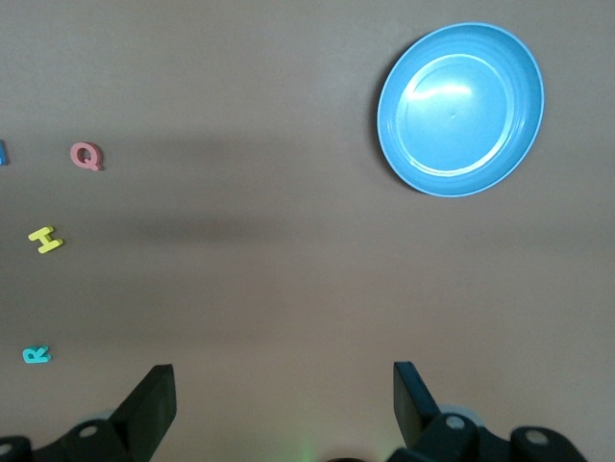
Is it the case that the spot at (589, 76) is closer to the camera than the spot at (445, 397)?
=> Yes.
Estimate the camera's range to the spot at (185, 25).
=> 42.2 centimeters.
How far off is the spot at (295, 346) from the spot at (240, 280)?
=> 13.4 centimeters.
